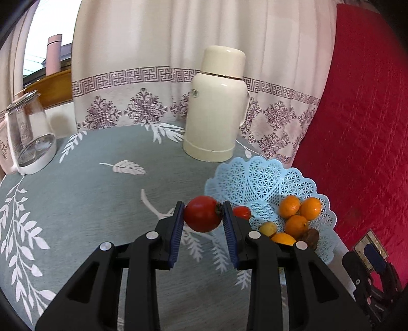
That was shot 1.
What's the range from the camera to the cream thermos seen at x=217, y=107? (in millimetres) Around 282 mm
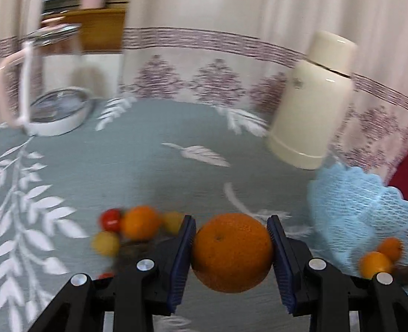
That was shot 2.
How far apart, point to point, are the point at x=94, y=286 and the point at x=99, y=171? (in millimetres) Around 251 mm
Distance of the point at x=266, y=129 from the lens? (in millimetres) Around 484 mm
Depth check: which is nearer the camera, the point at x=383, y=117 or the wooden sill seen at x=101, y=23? The wooden sill seen at x=101, y=23
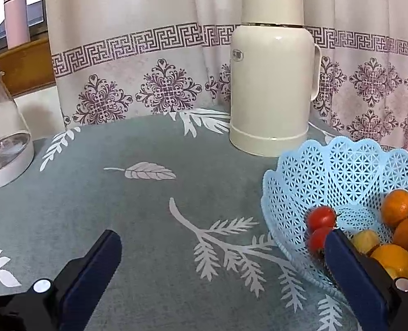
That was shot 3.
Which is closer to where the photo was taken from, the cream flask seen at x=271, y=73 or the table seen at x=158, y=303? The table
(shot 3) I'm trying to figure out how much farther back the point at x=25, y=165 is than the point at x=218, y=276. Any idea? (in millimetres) Around 177 mm
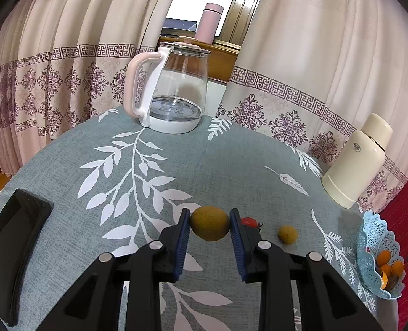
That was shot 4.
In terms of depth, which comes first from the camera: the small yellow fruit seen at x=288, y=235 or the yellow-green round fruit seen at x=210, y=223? The yellow-green round fruit
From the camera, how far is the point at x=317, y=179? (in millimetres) Around 385 mm
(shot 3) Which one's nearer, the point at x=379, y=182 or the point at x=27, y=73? The point at x=379, y=182
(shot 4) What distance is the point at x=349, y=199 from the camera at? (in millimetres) Around 303 mm
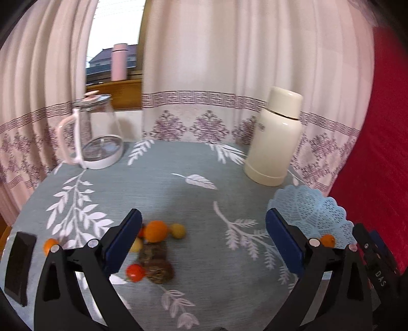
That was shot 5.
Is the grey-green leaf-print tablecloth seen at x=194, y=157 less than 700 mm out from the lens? Yes
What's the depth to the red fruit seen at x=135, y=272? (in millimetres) Around 160 mm
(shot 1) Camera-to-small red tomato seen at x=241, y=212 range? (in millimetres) Around 207 mm
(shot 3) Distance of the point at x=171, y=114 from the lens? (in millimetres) Around 480 mm
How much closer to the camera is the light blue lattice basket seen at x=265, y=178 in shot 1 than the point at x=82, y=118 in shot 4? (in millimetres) 264 mm
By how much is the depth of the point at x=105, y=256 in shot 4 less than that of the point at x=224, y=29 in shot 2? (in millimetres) 405 mm
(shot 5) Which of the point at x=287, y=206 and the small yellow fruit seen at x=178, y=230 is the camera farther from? The point at x=287, y=206
